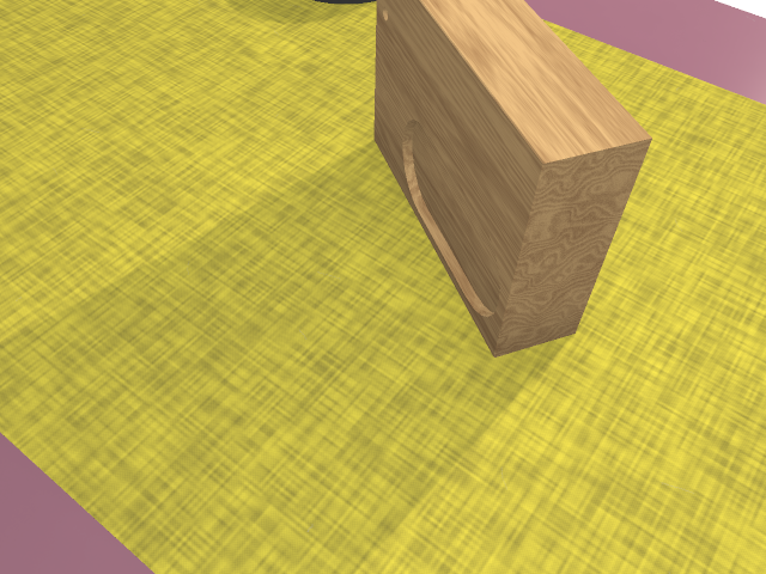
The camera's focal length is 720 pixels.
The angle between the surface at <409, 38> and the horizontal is 90 deg.
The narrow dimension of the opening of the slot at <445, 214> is 0.05 meters.
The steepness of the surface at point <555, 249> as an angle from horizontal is 90 deg.
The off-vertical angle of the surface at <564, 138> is 90 deg.
